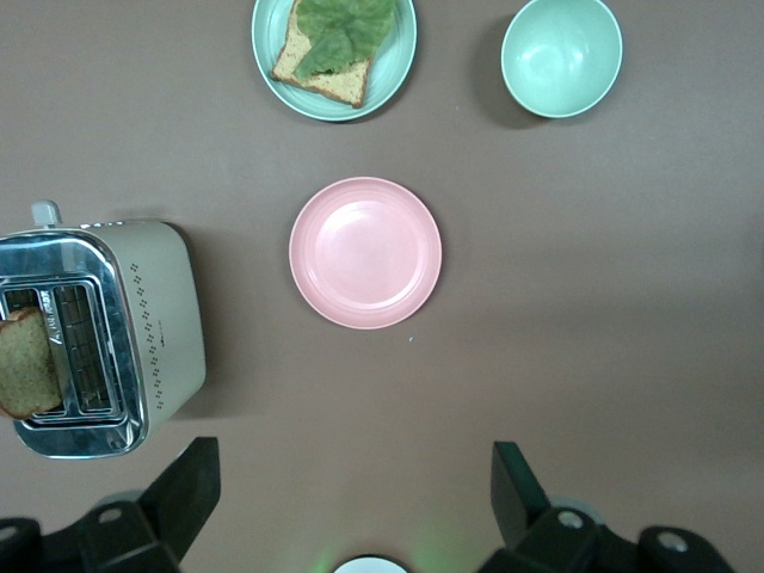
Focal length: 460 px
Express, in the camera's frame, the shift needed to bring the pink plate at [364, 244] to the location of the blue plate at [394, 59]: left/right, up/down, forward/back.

3.9 centimetres right; 22.0 centimetres up; 5.8 centimetres back

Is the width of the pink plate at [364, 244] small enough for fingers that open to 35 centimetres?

yep

